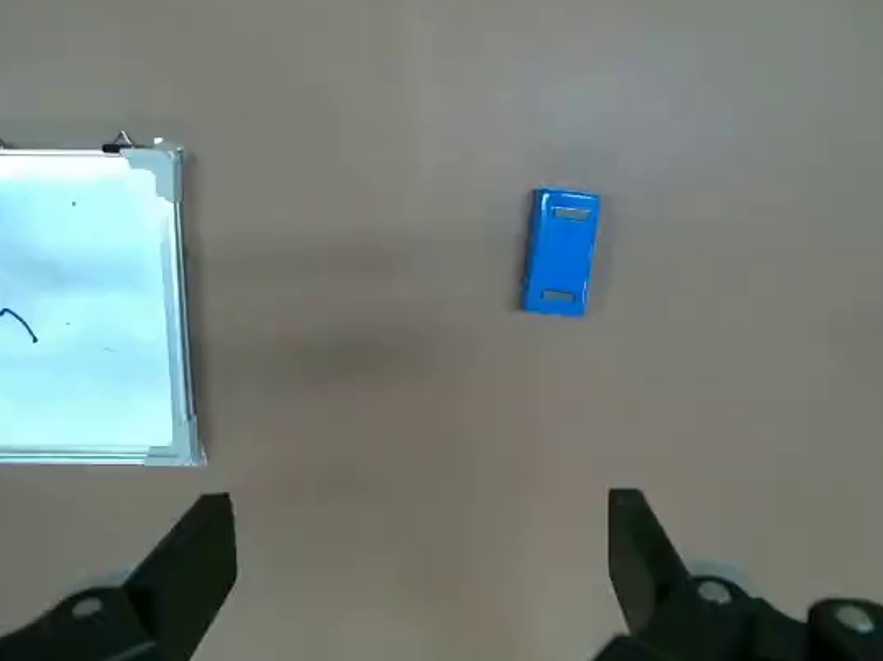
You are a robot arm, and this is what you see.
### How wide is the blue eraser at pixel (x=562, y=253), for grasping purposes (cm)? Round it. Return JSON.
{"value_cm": 6}

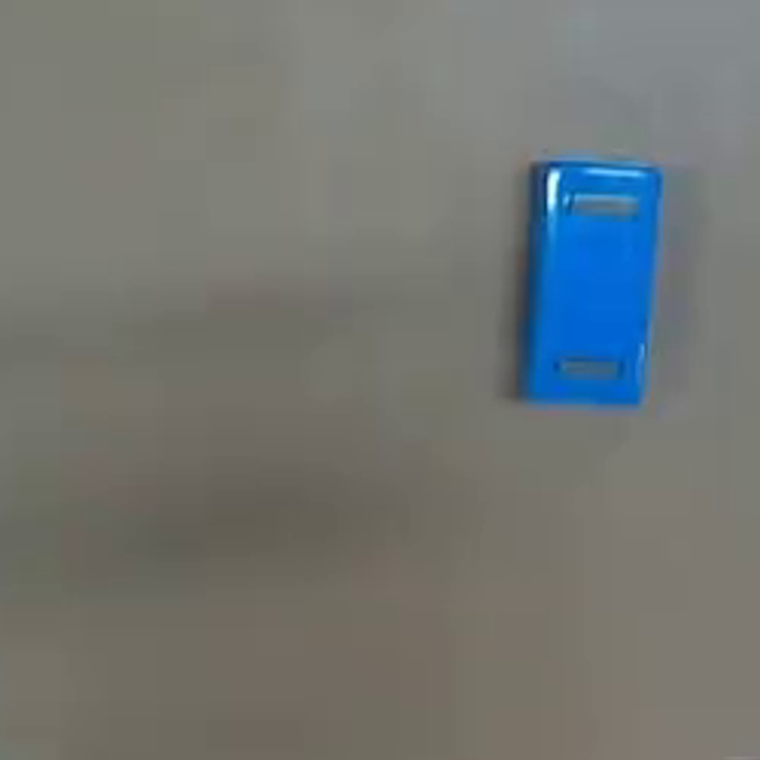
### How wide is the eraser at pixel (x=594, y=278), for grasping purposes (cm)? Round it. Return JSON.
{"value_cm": 6}

